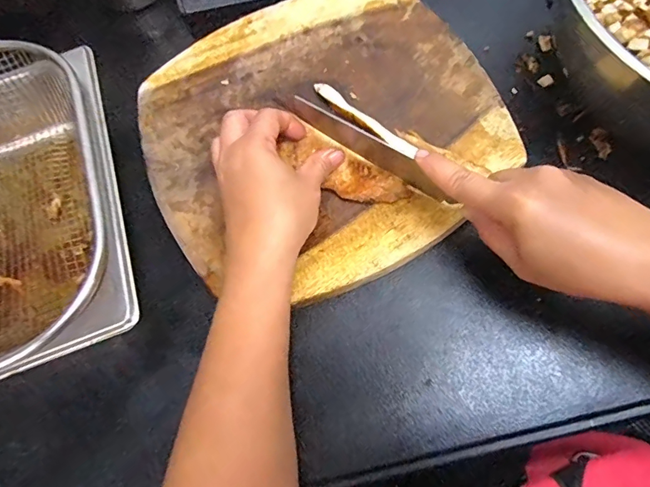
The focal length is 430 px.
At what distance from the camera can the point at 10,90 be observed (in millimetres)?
382

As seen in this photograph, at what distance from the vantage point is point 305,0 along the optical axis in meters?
0.41

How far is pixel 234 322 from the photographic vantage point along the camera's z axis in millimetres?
272

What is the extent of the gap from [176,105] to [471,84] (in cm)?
26.6

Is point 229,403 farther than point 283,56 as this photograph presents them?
No

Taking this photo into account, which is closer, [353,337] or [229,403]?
[229,403]

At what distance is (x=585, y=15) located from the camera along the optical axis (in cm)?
27.1

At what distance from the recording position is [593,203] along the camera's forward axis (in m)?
0.24

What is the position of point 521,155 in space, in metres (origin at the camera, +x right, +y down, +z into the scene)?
(0.158, -0.070, 0.335)

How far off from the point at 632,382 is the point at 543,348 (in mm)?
61

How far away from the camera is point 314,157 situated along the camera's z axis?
1.098 feet

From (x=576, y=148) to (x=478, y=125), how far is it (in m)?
0.09

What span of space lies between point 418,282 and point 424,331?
37 mm

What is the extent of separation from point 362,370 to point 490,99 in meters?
0.24

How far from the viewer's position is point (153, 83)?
1.332 feet

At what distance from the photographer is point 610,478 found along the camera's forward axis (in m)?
0.23

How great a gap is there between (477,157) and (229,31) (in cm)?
26.7

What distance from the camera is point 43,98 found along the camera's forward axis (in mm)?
385

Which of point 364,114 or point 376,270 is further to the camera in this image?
point 364,114

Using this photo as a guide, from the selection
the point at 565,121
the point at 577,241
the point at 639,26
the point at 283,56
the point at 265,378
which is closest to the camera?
the point at 577,241

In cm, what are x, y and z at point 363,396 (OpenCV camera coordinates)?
(2.9, 11.0, 32.3)

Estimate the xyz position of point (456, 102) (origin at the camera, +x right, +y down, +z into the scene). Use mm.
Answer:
(113, -121, 356)

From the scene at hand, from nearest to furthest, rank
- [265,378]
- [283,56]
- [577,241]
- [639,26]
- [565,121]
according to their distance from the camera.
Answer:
[577,241]
[265,378]
[639,26]
[565,121]
[283,56]
